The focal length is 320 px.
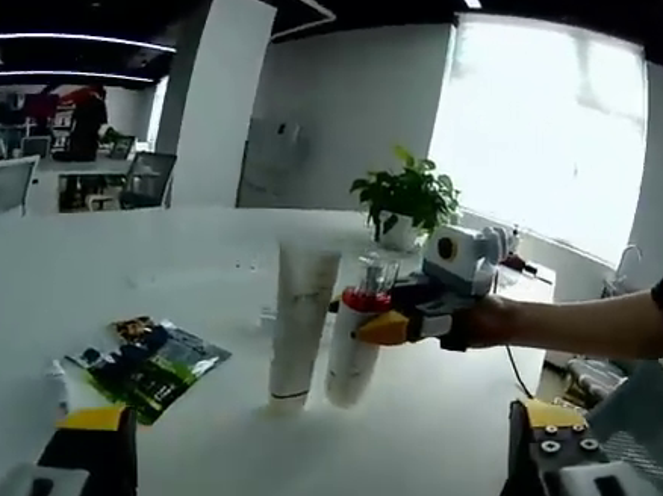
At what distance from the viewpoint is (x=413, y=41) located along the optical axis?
2.486m

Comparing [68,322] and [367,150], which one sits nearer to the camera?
[68,322]

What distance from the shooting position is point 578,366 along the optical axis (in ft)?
3.921

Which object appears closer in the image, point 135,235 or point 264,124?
point 135,235

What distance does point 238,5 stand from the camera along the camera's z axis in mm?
2328

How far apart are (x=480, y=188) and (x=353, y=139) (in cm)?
130.4

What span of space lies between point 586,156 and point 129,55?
655.2 cm

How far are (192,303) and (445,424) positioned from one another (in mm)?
412

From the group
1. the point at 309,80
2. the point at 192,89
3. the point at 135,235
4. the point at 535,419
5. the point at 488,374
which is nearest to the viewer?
the point at 535,419

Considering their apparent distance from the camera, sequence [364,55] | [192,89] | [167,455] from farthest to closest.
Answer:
[364,55] → [192,89] → [167,455]

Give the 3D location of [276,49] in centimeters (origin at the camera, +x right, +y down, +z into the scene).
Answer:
(-71.8, -266.1, 362.1)

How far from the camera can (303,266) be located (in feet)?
0.830

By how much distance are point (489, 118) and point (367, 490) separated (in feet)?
8.791

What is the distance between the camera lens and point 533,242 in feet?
6.681

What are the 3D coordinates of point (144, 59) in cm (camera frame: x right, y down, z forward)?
(-335.5, -347.5, 432.3)

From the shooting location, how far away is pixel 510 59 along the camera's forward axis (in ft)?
6.553

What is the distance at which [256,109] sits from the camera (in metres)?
3.852

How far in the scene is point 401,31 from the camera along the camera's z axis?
2.542m

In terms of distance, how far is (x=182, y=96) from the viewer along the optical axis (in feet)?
8.035

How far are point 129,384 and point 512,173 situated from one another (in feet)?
8.529

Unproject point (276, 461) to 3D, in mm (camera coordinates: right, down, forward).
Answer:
(-49, 191, 237)

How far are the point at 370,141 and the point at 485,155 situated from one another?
1.081 meters

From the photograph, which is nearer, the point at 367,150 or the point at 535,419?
the point at 535,419
